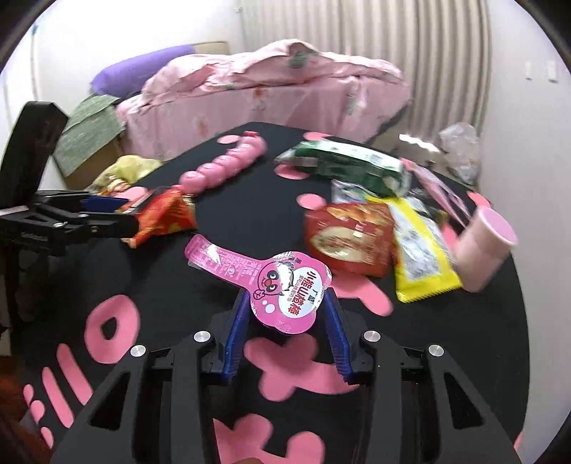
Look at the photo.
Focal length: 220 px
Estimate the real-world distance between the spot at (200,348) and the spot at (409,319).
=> roughly 142 mm
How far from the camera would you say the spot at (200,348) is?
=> roughly 69 mm
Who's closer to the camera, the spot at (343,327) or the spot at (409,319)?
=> the spot at (343,327)
